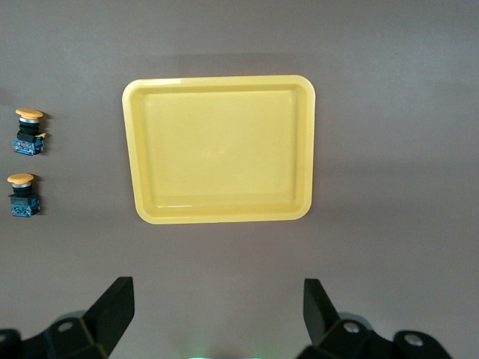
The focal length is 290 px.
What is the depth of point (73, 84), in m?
0.51
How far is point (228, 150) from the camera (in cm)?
54.6
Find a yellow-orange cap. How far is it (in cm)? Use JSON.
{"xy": [28, 114], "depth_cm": 49.9}
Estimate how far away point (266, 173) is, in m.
0.56
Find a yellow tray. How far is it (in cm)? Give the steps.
Location: (220, 146)
Edges: (129, 152), (313, 146)
Span in the image = √((313 − 129)² + (152 − 146)²) = 184 px
Physical span ≈ 33.0 cm
Distance = focal length × physical span ÷ span in the image = 290 × 33.0 ÷ 184 = 52.0 cm
